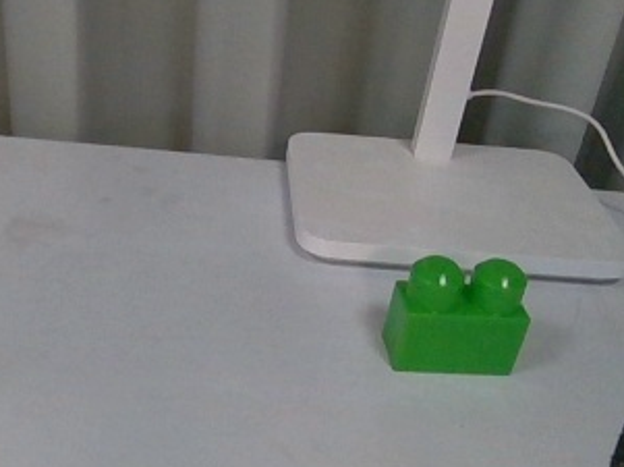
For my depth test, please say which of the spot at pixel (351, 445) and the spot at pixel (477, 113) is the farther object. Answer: I think the spot at pixel (477, 113).
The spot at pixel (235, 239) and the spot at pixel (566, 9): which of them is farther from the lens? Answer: Farther: the spot at pixel (566, 9)
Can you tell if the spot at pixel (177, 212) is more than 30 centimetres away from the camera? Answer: yep
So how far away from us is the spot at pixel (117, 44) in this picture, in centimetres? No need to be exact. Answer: It's 68 centimetres away.
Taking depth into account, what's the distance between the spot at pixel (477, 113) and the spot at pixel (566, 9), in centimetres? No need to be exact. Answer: I'd say 10 centimetres.
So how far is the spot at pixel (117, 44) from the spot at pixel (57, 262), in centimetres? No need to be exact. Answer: I get 24 centimetres.
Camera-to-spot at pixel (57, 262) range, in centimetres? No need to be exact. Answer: About 50 centimetres.
